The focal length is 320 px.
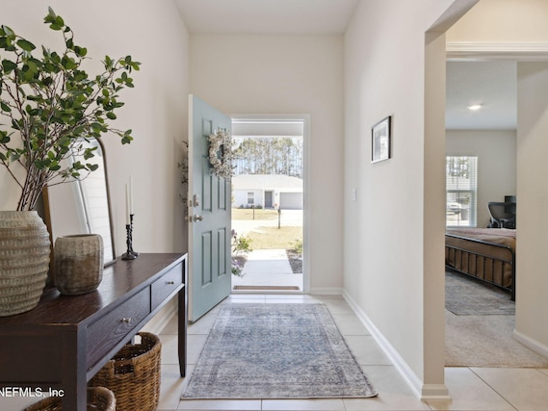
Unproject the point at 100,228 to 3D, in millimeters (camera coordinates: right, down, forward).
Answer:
(-866, 115, 1582)

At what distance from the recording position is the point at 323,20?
11.0ft

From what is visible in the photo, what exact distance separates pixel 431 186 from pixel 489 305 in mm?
2402

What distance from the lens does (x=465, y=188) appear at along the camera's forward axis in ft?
26.7

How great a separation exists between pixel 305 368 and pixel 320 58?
10.3ft

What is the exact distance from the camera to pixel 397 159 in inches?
86.1

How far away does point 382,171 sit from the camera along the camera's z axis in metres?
2.46

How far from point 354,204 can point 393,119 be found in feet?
3.75

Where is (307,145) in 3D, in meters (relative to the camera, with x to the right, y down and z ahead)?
(0.38, -0.67, 3.63)

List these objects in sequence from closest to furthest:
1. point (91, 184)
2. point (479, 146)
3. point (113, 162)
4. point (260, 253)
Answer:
point (91, 184), point (113, 162), point (260, 253), point (479, 146)

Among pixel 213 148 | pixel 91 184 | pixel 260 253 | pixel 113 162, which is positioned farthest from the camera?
pixel 260 253

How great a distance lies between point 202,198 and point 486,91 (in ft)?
15.8

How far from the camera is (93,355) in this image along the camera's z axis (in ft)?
2.98

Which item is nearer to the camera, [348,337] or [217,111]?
[348,337]

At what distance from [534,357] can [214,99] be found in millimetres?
3611

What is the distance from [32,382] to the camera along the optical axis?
0.81m

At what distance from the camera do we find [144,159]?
2362 millimetres

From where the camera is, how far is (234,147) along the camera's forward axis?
354cm

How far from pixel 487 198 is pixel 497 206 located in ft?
2.32

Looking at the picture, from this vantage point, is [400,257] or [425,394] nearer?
[425,394]

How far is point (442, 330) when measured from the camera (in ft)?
5.87

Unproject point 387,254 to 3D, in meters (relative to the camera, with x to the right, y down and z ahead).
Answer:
(0.82, 0.36, 2.36)

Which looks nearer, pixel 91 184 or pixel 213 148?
pixel 91 184
